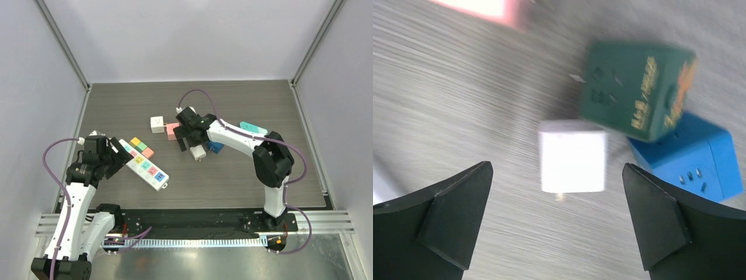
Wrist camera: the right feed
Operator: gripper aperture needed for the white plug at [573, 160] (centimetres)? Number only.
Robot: 6
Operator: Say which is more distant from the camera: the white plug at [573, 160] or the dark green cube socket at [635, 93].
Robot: white plug
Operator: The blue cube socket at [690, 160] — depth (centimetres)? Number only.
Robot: 16
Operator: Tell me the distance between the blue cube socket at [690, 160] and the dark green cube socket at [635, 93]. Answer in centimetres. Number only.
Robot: 7
